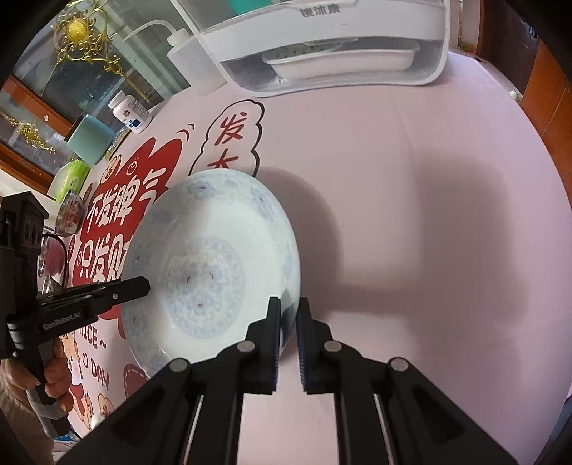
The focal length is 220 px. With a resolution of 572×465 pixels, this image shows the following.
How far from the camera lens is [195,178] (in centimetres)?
16.8

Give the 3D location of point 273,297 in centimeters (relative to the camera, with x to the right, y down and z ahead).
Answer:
(-0.7, 2.8, 11.5)

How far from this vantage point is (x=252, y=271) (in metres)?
0.148

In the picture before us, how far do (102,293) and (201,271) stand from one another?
0.299 feet

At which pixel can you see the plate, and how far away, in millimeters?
(211, 264), 163 millimeters

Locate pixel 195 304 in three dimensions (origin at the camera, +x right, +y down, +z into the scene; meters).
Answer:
(-0.073, 0.046, 0.159)

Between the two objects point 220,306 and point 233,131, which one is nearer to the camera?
point 220,306

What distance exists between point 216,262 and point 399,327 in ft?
0.455

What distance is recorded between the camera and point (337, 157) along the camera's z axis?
0.167 metres

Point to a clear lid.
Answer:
[321, 47]

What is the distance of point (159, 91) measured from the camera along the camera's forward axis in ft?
1.449

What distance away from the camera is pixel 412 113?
6.20 inches

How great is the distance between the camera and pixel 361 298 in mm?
133

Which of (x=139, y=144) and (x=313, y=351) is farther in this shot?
(x=139, y=144)

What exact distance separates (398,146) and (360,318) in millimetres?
141

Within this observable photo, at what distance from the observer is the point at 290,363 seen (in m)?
0.134

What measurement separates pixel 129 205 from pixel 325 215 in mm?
273

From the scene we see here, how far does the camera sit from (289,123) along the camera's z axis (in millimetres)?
196

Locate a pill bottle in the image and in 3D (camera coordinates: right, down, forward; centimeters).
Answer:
(131, 111), at (-29.4, -25.5, 27.3)

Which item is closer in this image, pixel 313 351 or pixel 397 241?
pixel 313 351
